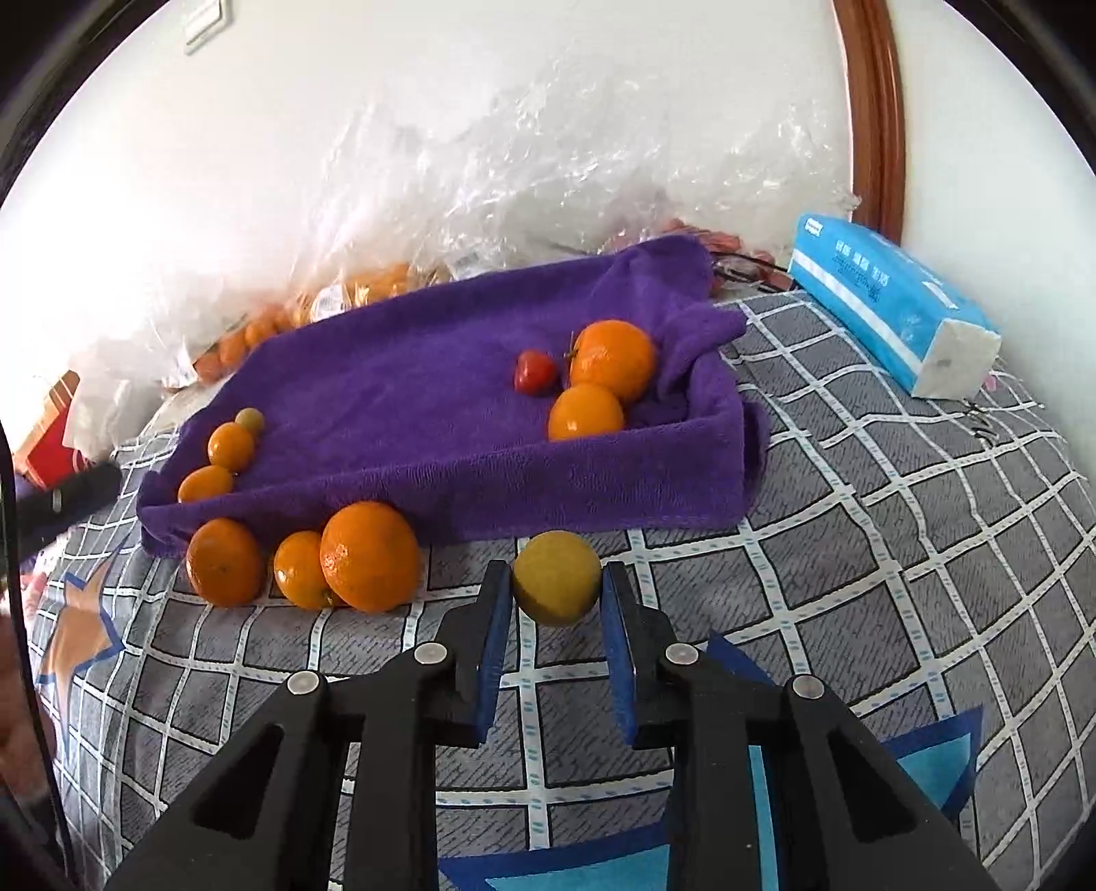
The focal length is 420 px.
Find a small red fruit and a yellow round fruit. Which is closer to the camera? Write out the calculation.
Small red fruit: at (535, 372), depth ≈ 20.8 cm
Yellow round fruit: at (557, 569), depth ≈ 10.6 cm
Comparison: 10.6 < 20.8
Answer: yellow round fruit
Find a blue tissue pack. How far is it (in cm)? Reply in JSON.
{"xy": [884, 302], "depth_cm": 17.6}
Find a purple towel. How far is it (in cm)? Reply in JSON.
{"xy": [425, 384], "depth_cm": 24.7}
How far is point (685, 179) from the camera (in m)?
0.335
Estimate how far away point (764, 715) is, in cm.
6.0
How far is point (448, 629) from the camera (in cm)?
8.4
